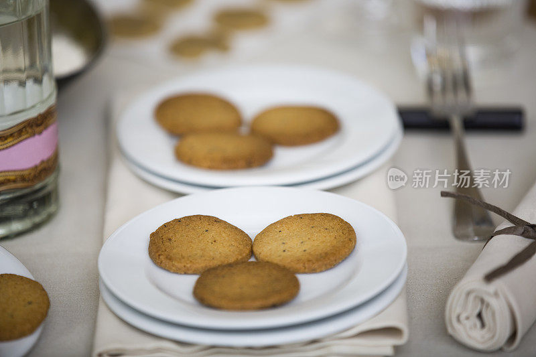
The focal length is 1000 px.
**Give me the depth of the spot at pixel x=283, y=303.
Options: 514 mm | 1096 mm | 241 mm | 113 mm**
514 mm

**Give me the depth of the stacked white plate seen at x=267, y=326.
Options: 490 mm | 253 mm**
490 mm

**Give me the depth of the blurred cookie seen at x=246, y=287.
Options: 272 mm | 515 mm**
515 mm

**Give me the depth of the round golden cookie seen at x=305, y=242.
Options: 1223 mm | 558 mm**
558 mm

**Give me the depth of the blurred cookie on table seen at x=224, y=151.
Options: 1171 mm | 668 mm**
668 mm

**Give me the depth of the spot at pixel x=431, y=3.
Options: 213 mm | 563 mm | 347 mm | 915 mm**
915 mm

